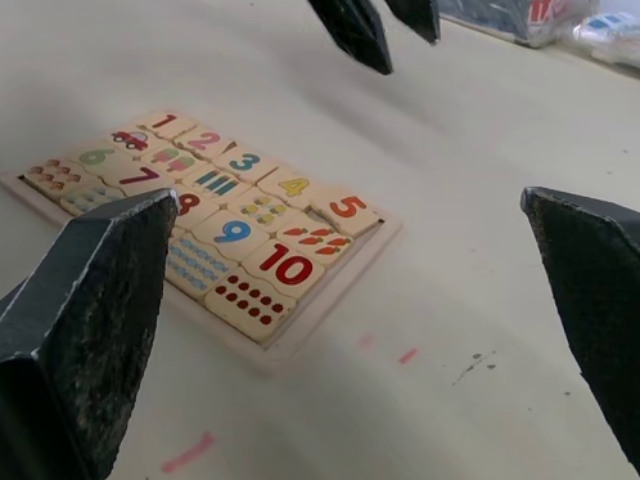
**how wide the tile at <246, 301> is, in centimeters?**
3.6 centimeters

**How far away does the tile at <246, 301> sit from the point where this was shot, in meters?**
0.236 meters

